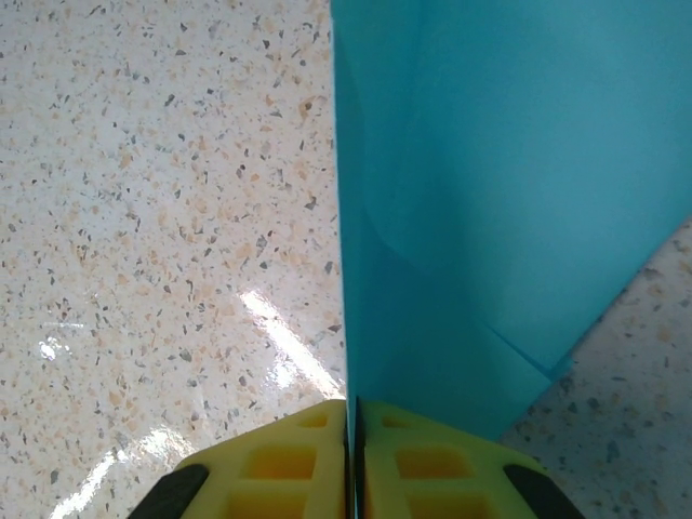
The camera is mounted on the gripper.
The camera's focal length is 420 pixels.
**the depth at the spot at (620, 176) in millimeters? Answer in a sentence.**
Relative to the camera, the spot at (620, 176) sits at a depth of 82 millimetres.

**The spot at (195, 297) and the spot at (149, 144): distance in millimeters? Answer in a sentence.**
Taking depth into account, the spot at (195, 297) and the spot at (149, 144) are 51 millimetres apart.

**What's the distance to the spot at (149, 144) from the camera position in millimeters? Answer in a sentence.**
The camera sees the spot at (149, 144) at a depth of 131 millimetres.

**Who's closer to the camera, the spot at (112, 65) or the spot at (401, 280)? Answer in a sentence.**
The nearer to the camera, of the spot at (112, 65) and the spot at (401, 280), is the spot at (401, 280).

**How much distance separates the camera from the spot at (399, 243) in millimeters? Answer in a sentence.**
Relative to the camera, the spot at (399, 243) sits at a depth of 98 millimetres.

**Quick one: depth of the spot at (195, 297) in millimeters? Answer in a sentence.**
The range from the camera to the spot at (195, 297) is 124 millimetres.

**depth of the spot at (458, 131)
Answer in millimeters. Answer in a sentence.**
The spot at (458, 131) sits 94 millimetres from the camera.

